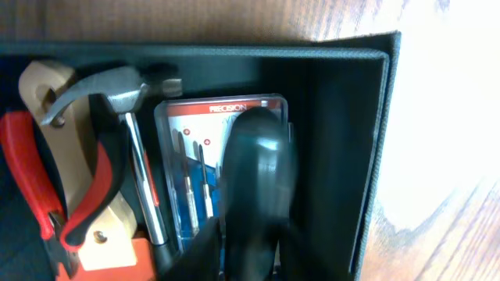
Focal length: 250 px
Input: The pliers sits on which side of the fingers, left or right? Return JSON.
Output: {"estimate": "left"}
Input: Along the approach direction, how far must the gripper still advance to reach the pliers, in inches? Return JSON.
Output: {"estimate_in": 1.3}
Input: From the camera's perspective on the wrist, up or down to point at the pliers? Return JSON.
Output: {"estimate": "down"}
